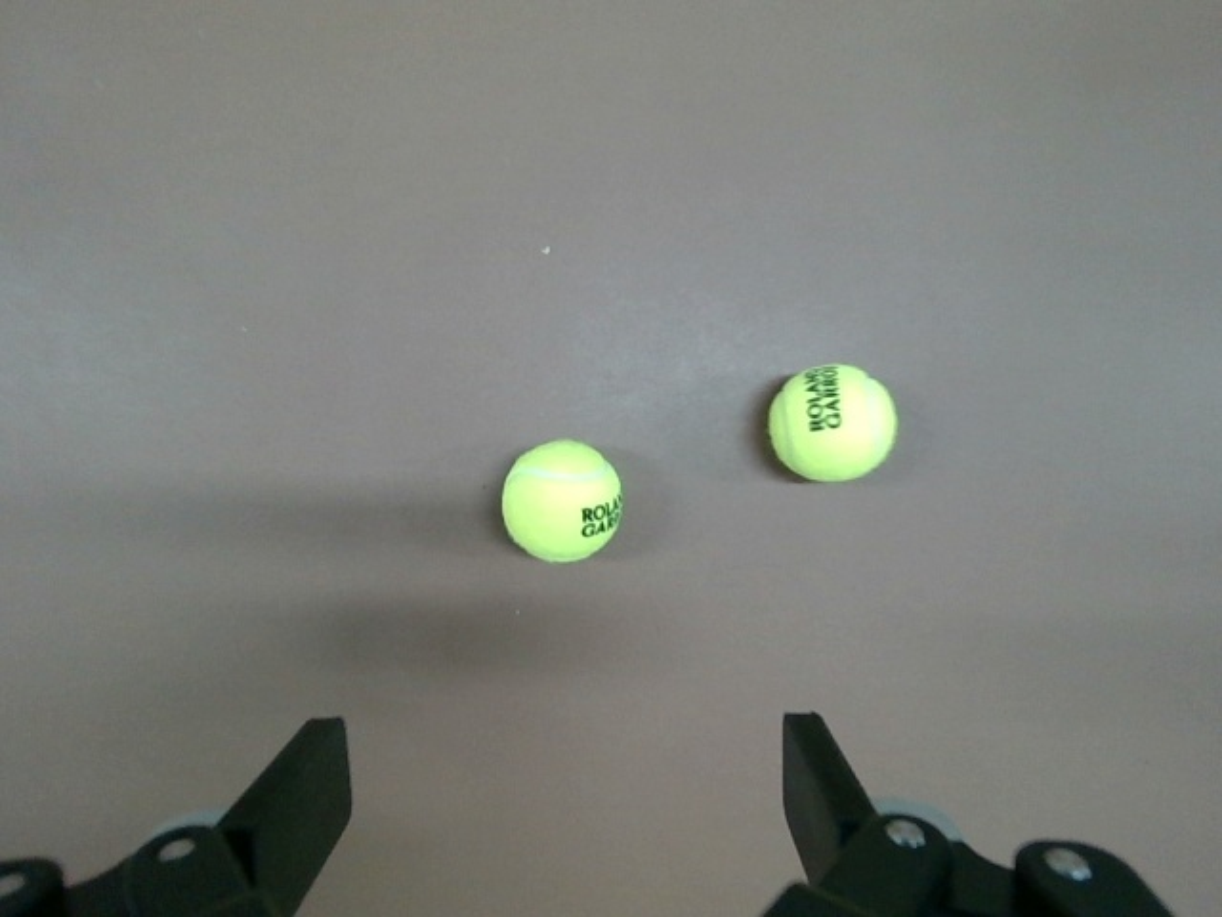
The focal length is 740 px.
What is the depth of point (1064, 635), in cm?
46.4
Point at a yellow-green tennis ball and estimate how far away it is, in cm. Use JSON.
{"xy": [562, 497], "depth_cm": 38.8}
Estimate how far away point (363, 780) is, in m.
0.445
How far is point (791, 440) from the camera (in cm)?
40.2
